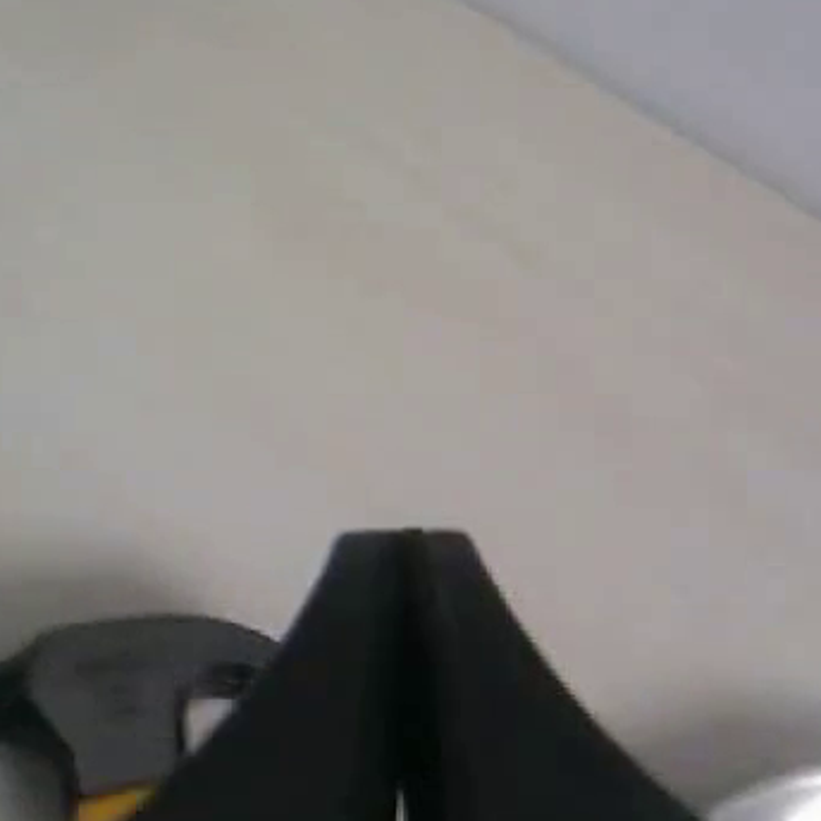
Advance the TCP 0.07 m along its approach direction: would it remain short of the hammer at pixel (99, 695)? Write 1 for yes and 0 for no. 1
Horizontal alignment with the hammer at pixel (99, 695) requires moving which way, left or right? I'm going with left.
